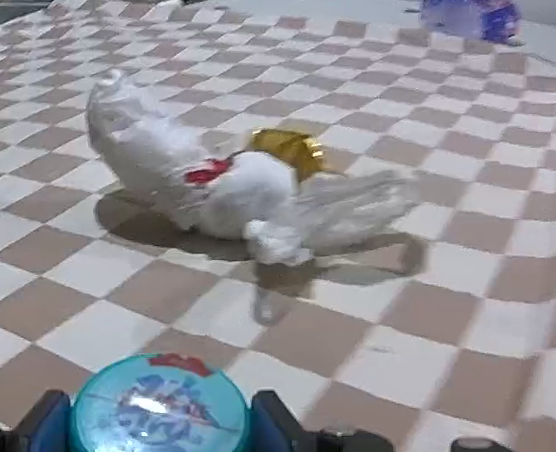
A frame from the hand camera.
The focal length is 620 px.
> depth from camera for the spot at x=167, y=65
606 mm.
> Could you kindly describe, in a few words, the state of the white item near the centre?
Crumpled and twisted
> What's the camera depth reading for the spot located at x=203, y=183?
303 mm.
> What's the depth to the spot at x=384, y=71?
584 mm.
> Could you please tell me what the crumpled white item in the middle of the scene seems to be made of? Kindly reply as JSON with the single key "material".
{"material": "thin plastic"}
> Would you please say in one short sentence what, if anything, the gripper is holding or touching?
The gripper seems to be holding a round teal object with a printed top.
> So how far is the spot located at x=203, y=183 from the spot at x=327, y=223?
64 mm.
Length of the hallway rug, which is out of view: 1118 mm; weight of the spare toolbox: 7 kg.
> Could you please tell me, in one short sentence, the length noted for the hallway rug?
The hallway rug is noted as 1118 mm long.
